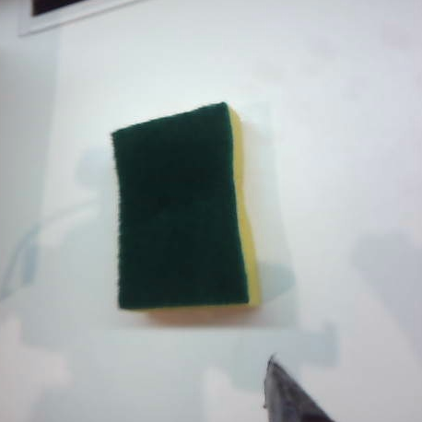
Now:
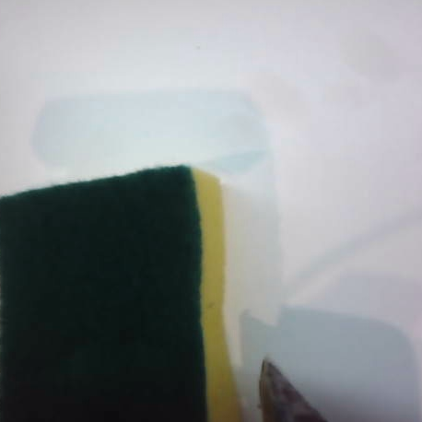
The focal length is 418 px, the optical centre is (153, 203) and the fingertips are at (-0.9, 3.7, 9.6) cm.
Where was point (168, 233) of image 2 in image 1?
[215, 138]
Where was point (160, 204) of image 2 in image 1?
[211, 123]
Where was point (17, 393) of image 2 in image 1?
[132, 241]
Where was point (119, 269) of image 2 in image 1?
[188, 161]
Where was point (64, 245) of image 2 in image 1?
[156, 151]
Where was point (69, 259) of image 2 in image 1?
[160, 159]
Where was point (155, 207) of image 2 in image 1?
[208, 125]
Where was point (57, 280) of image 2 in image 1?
[153, 171]
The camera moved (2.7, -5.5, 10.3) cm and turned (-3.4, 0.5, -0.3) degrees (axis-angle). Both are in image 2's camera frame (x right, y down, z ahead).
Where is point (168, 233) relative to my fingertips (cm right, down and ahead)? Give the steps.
In image 1: (215, 138)
Lens distortion: small
Corrected for the turn = (215, 138) rotated by (3.4, -0.5, 0.3) degrees = (212, 113)
Disparity in y = 113 - 233 = -120 px
Pixels from centre = 113 - 203 = -90 px
Depth = (focal length * move down - pixels from centre * move ahead) / disparity = (418 * (-5.5) - (-90) * 10.3) / (-120) = (-2299 - (-927)) / (-120) = -1372 / (-120) = 11.4 cm
Right of the camera = (x - centre x) * depth / focal length = (168 - 153) * 11.4 / 418 = 0.4 cm
Down from the camera = (y - centre y) * depth / focal length = (233 - 203) * 11.4 / 418 = 0.8 cm
Offset = (right, down, depth) - fingertips = (0.4, 0.8, 11.4) - (-0.9, 3.7, 9.6) = (1.3, -2.9, 1.8) cm
Between the fingers? no
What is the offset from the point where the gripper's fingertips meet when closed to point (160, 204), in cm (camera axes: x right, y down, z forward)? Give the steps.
In image 1: (211, 123)
Lens distortion: small
Corrected for the turn = (211, 123) rotated by (3.4, -0.5, 0.3) degrees = (209, 97)
Disparity in y = 97 - 204 = -107 px
Pixels from centre = 97 - 203 = -106 px
Depth = (focal length * move down - pixels from centre * move ahead) / disparity = (418 * (-5.5) - (-106) * 10.3) / (-107) = (-2299 - (-1091.8)) / (-107) = -1207.2 / (-107) = 11.3 cm
Right of the camera = (x - centre x) * depth / focal length = (160 - 153) * 11.3 / 418 = 0.2 cm
Down from the camera = (y - centre y) * depth / focal length = (204 - 203) * 11.3 / 418 = 0.0 cm
Offset = (right, down, depth) - fingertips = (0.2, 0.0, 11.3) - (-0.9, 3.7, 9.6) = (1.1, -3.7, 1.7) cm
Between the fingers? no
